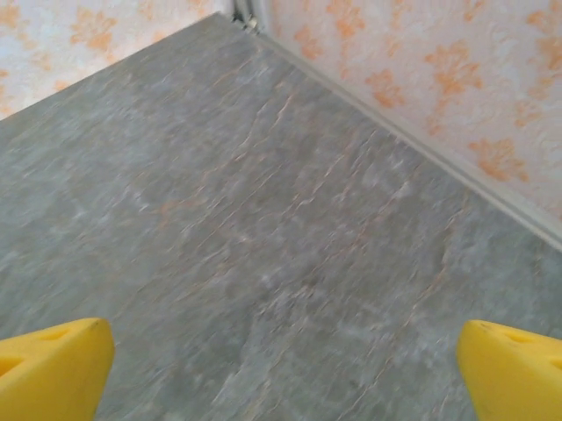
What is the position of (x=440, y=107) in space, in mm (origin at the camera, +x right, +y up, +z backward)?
(151, 97, -330)

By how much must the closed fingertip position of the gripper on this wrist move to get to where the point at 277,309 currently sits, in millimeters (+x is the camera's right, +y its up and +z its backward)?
(-5, -36, -147)

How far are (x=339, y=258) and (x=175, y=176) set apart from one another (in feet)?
0.56

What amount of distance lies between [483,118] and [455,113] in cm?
2.8

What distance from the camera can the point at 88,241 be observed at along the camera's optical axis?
0.965 ft

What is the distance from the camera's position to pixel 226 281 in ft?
0.84

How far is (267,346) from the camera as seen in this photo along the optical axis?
228mm

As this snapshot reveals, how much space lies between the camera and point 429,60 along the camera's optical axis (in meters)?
0.31

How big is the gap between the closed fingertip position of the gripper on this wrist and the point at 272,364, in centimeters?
14.4

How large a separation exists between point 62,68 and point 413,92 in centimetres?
42.3

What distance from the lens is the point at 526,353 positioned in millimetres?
71

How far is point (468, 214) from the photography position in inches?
10.26

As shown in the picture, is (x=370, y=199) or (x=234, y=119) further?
(x=234, y=119)

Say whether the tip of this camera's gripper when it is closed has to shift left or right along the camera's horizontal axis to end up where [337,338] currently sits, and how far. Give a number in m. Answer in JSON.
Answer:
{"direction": "right", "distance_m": 0.035}

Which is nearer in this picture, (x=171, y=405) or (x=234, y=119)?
(x=171, y=405)

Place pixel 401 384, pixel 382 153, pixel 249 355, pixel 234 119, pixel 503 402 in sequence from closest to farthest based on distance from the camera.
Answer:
pixel 503 402, pixel 401 384, pixel 249 355, pixel 382 153, pixel 234 119

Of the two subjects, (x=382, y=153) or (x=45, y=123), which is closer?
(x=382, y=153)

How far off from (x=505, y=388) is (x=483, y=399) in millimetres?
11

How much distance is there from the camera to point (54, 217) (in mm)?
314

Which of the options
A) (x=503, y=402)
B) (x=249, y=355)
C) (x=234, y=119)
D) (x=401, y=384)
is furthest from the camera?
(x=234, y=119)

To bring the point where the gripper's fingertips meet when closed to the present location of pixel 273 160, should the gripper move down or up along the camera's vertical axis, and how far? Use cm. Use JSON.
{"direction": "up", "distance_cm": 7.9}

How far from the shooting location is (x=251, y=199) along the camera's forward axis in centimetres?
29.5

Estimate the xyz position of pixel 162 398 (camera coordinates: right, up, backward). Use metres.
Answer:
(-0.078, -0.123, -0.218)

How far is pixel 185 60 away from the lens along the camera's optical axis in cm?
42.7

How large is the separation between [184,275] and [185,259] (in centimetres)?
1.4

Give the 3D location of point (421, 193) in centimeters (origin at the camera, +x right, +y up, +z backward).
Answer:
(11.0, 1.1, -27.6)

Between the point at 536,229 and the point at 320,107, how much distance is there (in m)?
0.21
